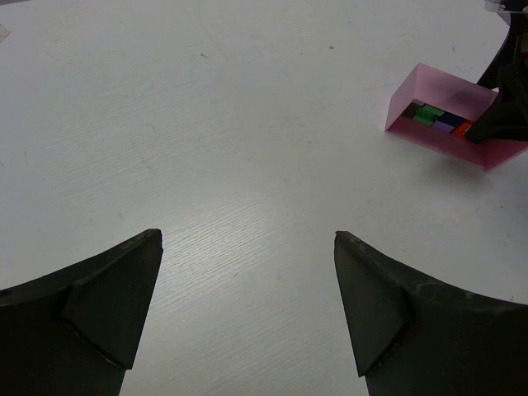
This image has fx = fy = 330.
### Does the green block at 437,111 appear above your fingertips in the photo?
yes

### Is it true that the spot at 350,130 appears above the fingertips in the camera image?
yes

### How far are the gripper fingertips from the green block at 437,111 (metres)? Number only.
0.411

